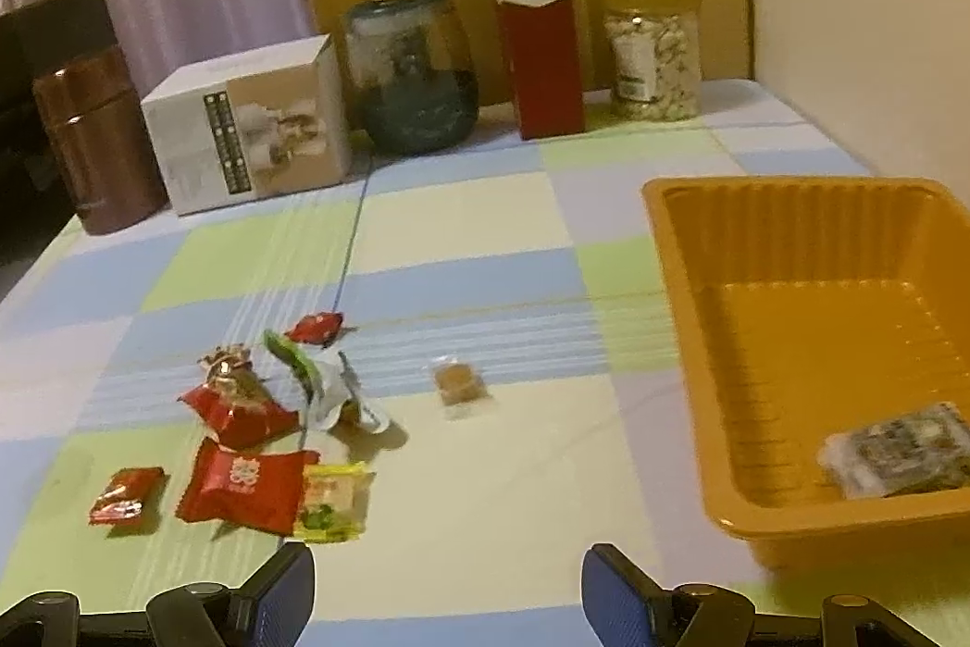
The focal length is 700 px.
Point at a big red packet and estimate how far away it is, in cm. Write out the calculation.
Location: (244, 485)
Endpoints: (240, 526), (251, 453)
Size in the image = √((251 − 240)² + (526 − 453)²) = 74 px
Real size ≈ 3.7 cm
Depth = focal length × real size / size in the image = 700 × 3.7 / 74 = 35.0 cm
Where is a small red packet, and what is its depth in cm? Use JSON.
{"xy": [126, 494], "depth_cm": 34.2}
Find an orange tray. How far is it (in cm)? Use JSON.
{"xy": [727, 344], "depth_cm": 36.9}
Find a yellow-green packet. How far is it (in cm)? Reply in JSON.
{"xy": [334, 501], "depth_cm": 32.3}
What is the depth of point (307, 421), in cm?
39.2
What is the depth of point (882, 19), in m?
0.423
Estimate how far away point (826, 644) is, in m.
0.073
